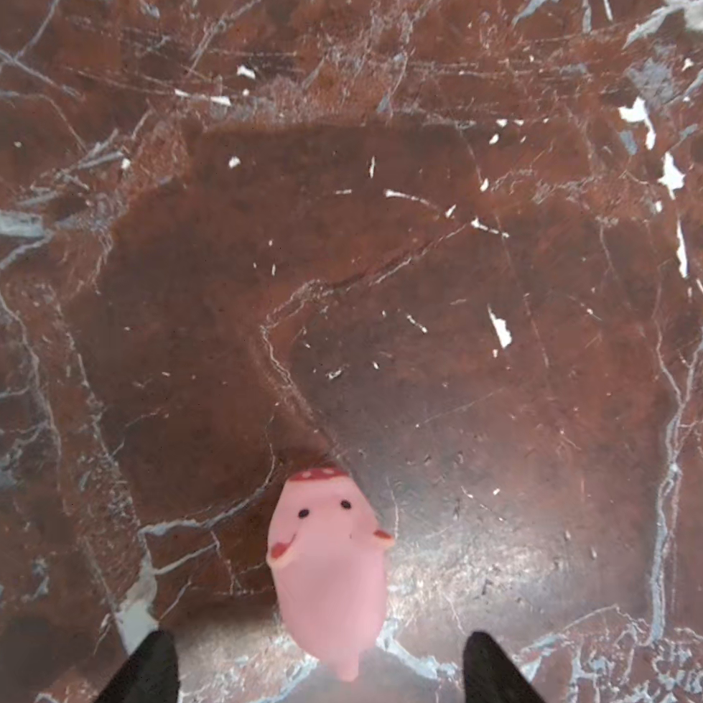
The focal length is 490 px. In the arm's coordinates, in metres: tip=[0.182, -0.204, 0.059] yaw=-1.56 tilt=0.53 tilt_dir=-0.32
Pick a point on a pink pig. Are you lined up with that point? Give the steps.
Pink pig: at (329, 570)
Going straight down, the gripper lands at: (300, 605)
Offset right in the image: about 0.007 m
Offset up in the image: about 0.008 m
Image right, in the arm's axes = (cos(yaw), sin(yaw)) = (cos(-1.56), sin(-1.56)) = (0.011, -1.000)
Image up, in the arm's axes = (-sin(yaw), cos(yaw)) = (1.000, 0.011)
Move = offset right * image right + offset up * image up = 0.007 * (0.011, -1.000) + 0.008 * (1.000, 0.011) = (0.008, -0.007) m
Goal = tip + move = (0.182, -0.204) + (0.008, -0.007) = (0.190, -0.211) m
Length of the move = sqrt(0.008^2 + (-0.007)^2) = 0.011 m
Lined up (within 0.02 m)? 0.011 < 0.02, so yes
